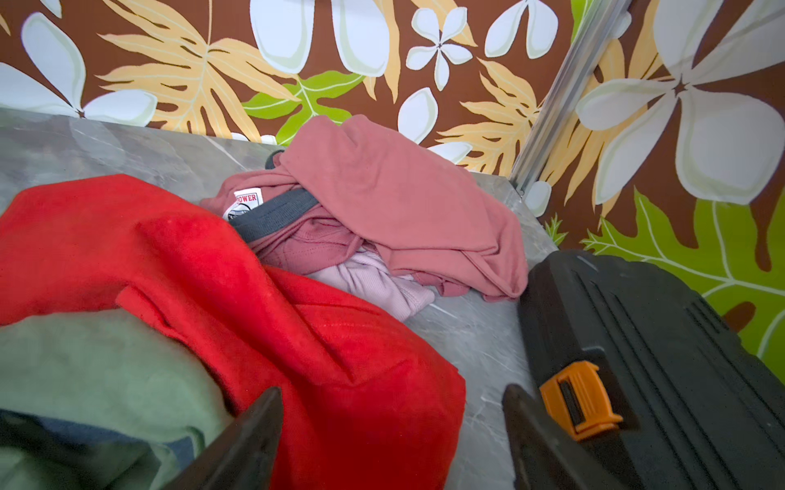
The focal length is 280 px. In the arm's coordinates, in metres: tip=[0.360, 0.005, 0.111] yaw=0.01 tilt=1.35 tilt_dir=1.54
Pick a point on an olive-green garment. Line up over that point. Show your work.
Olive-green garment: pixel (88, 368)
Where the gripper would land: (369, 454)
Error right in the image ≈ -0.117 m
Error up in the image ≈ 0.016 m
Image right, in the arm's axes = (cos(yaw), sin(yaw)) = (cos(0.01), sin(0.01)) = (1.000, 0.010)
Image up, in the arm's axes = (-sin(yaw), cos(yaw)) = (-0.010, 1.000)
Move = error right × image right + error up × image up = -0.117 × (1.000, 0.010) + 0.016 × (-0.010, 1.000) = (-0.117, 0.015) m
Goal = tip + move = (0.360, 0.005) + (-0.117, 0.015) = (0.243, 0.020) m
Distance to move = √((-0.117)² + 0.015²) = 0.118 m
Lined up already (within 0.02 m)? 0.118 ≥ 0.02, so no
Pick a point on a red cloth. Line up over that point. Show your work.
Red cloth: pixel (104, 242)
Where the gripper would land: (369, 454)
Error right in the image ≈ -0.145 m
Error up in the image ≈ 0.071 m
Image right, in the arm's axes = (cos(yaw), sin(yaw)) = (cos(0.01), sin(0.01)) = (1.000, 0.010)
Image up, in the arm's axes = (-sin(yaw), cos(yaw)) = (-0.010, 1.000)
Move = error right × image right + error up × image up = -0.145 × (1.000, 0.010) + 0.071 × (-0.010, 1.000) = (-0.146, 0.070) m
Goal = tip + move = (0.360, 0.005) + (-0.146, 0.070) = (0.214, 0.075) m
Distance to move = √((-0.146)² + 0.070²) = 0.162 m
Lined up already (within 0.02 m)? 0.162 ≥ 0.02, so no
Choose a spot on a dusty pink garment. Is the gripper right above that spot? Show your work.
Dusty pink garment: pixel (410, 201)
Where the gripper would land: (369, 454)
Error right in the image ≈ 0.027 m
Error up in the image ≈ 0.178 m
Image right, in the arm's axes = (cos(yaw), sin(yaw)) = (cos(0.01), sin(0.01)) = (1.000, 0.010)
Image up, in the arm's axes = (-sin(yaw), cos(yaw)) = (-0.010, 1.000)
Move = error right × image right + error up × image up = 0.027 × (1.000, 0.010) + 0.178 × (-0.010, 1.000) = (0.025, 0.178) m
Goal = tip + move = (0.360, 0.005) + (0.025, 0.178) = (0.385, 0.183) m
Distance to move = √(0.025² + 0.178²) = 0.180 m
Lined up (within 0.02 m)? 0.180 ≥ 0.02, so no
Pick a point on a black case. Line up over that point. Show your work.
Black case: pixel (611, 312)
Where the gripper would land: (369, 454)
Error right in the image ≈ 0.170 m
Error up in the image ≈ 0.081 m
Image right, in the arm's axes = (cos(yaw), sin(yaw)) = (cos(0.01), sin(0.01)) = (1.000, 0.010)
Image up, in the arm's axes = (-sin(yaw), cos(yaw)) = (-0.010, 1.000)
Move = error right × image right + error up × image up = 0.170 × (1.000, 0.010) + 0.081 × (-0.010, 1.000) = (0.169, 0.083) m
Goal = tip + move = (0.360, 0.005) + (0.169, 0.083) = (0.529, 0.088) m
Distance to move = √(0.169² + 0.083²) = 0.188 m
Lined up already (within 0.02 m)? 0.188 ≥ 0.02, so no
